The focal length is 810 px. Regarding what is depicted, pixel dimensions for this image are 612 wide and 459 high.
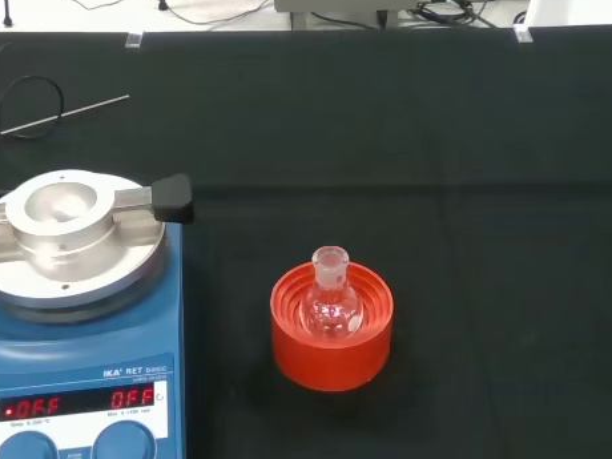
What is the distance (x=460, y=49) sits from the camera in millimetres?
1019

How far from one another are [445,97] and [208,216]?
330 mm

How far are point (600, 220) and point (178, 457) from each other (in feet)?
1.501

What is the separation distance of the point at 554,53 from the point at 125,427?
0.725 m

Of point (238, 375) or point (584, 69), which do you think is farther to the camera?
point (584, 69)

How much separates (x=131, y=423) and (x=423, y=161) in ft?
1.403

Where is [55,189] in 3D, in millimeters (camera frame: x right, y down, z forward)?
(-190, -30, 621)

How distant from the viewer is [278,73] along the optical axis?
972mm

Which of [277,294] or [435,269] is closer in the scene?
[277,294]

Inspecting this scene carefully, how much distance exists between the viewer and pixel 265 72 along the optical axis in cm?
97.4

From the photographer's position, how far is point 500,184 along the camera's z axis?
0.810m

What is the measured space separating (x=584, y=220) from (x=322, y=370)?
32.1 centimetres

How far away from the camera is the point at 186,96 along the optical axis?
0.932m

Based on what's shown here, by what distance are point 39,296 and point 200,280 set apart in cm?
16.3

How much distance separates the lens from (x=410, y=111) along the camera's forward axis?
0.912m

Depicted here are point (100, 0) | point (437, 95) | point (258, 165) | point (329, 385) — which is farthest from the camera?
point (100, 0)

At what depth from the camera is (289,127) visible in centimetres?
88.6

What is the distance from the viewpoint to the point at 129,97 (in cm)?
92.9

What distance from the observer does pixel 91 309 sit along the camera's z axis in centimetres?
58.8

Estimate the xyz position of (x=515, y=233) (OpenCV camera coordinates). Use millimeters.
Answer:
(195, 4, 754)

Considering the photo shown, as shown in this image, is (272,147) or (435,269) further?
(272,147)

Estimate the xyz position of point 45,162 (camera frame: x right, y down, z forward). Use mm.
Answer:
(-264, -68, 834)

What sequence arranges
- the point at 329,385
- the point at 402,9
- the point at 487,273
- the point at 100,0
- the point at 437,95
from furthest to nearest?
1. the point at 100,0
2. the point at 402,9
3. the point at 437,95
4. the point at 487,273
5. the point at 329,385
